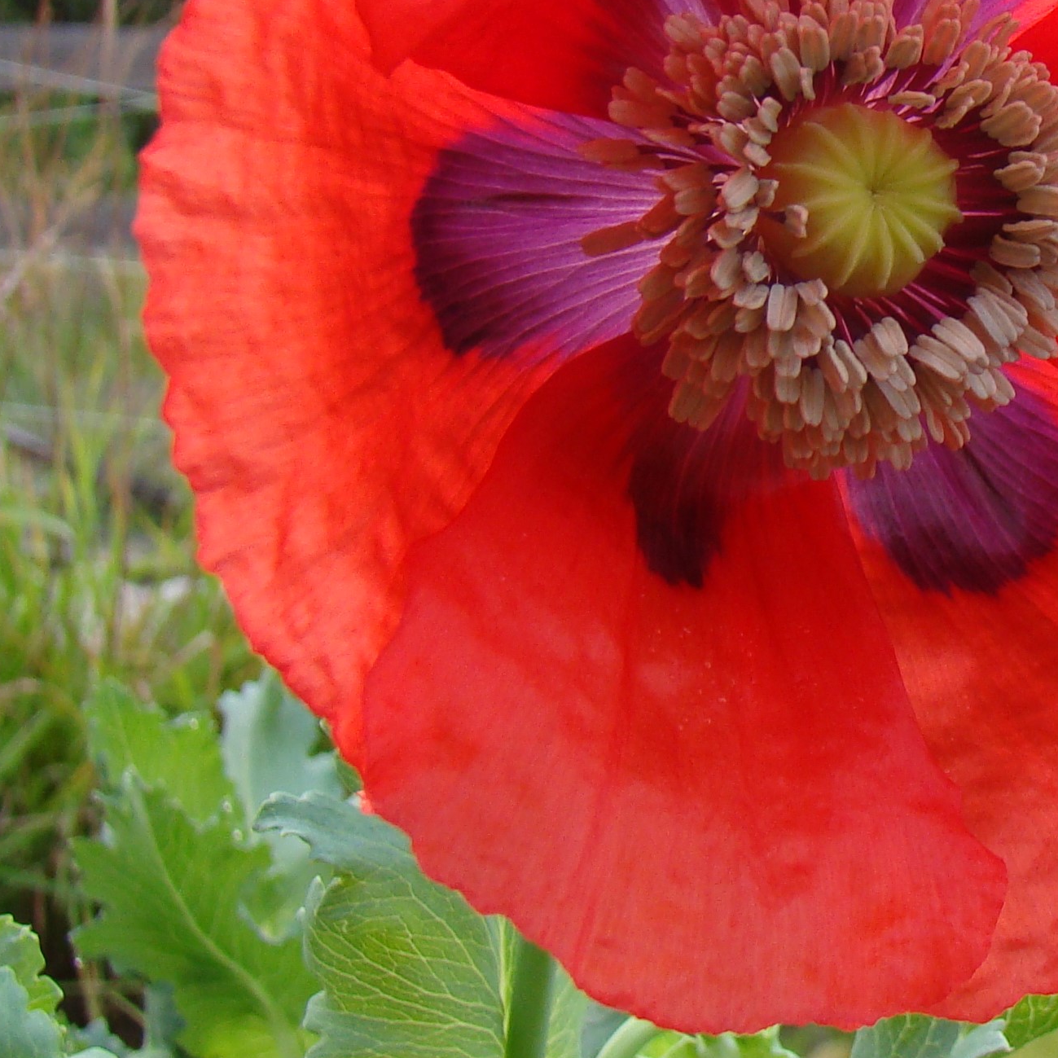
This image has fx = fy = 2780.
The yellow-green stigma disc measures 1.4 cm across.
From the viewpoint of this photo, the yellow-green stigma disc is 19.8 cm away.
